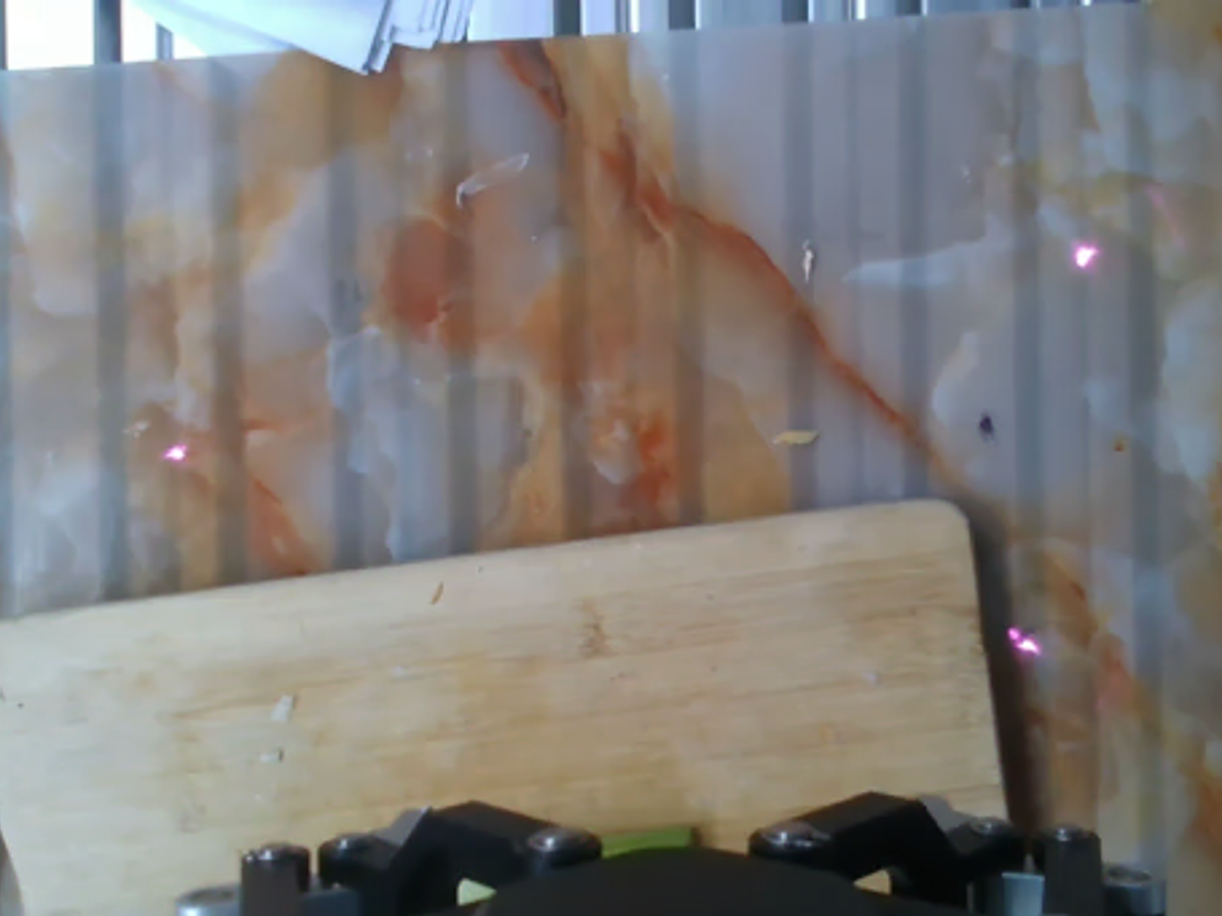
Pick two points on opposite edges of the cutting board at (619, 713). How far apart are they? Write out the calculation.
Physical span ≈ 32.4 cm
Edges: (2, 802), (980, 662)
Apparent span = √((980 - 2)² + (802 - 662)²) = 988 px
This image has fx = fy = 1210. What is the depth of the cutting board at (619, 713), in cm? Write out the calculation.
Depth = focal length · physical span / apparent span = 1210 · 32.4 / 988 = 39.7 cm
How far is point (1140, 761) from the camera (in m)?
0.42
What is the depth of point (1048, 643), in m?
0.42
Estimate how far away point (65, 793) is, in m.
0.40
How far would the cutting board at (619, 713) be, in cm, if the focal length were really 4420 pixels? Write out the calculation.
Depth = focal length · physical span / apparent span = 4420 · 32.4 / 988 = 144.9 cm
